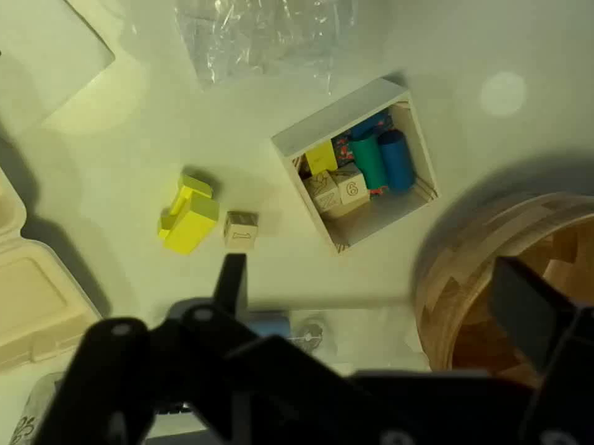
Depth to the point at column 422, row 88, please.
Approximately 48.7 centimeters
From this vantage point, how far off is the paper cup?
Not visible
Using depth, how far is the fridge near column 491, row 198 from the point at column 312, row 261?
Not in the image
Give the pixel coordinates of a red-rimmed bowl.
No red-rimmed bowl visible
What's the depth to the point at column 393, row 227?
Approximately 56.7 centimeters
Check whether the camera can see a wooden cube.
Yes
